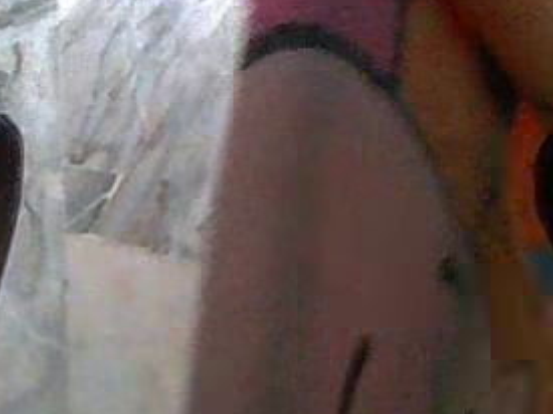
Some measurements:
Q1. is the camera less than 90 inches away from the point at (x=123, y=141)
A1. Yes

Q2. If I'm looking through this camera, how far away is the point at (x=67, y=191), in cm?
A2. Roughly 102.5 centimeters

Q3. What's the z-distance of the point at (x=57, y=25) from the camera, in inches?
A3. Roughly 48.6 inches

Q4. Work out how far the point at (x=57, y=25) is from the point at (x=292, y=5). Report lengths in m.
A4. Roughly 1.238 meters

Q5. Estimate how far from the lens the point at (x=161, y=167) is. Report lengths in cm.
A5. Roughly 100.2 centimeters

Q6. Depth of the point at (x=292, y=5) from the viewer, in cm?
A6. Roughly 7.2 centimeters

